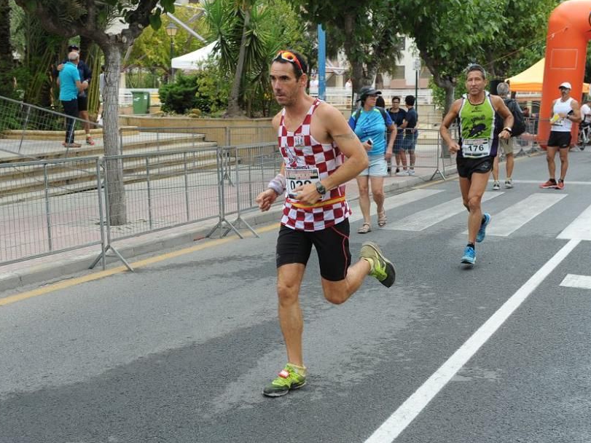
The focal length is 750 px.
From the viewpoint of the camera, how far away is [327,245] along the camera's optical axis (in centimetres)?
446

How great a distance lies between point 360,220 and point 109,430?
7.25 metres

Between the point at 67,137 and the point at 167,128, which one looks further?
the point at 167,128

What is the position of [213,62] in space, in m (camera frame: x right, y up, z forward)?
(-2.60, 5.02, 23.61)

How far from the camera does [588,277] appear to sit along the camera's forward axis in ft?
23.5

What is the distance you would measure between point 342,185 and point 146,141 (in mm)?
13111

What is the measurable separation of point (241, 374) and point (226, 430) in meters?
0.84

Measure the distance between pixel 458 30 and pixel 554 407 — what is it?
628 inches

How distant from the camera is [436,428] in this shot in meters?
3.89

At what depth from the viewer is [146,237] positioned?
929cm

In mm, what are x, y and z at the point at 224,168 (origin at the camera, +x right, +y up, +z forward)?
(-965, 714, 10105)

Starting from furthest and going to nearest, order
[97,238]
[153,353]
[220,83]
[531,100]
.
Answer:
[531,100] → [220,83] → [97,238] → [153,353]

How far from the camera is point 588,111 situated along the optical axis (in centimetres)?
2638

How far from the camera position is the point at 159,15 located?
1004 cm

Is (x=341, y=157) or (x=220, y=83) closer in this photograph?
(x=341, y=157)

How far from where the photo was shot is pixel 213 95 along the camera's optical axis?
23888 millimetres

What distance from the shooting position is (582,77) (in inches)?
885

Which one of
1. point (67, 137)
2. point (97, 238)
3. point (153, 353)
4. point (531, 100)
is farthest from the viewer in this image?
point (531, 100)

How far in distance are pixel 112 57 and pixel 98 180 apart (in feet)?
8.95

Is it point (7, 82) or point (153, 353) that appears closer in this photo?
point (153, 353)

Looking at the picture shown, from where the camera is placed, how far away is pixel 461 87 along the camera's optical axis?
35.4 meters

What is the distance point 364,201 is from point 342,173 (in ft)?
18.5

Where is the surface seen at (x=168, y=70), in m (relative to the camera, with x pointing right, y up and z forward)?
(-9.17, 10.94, 54.10)
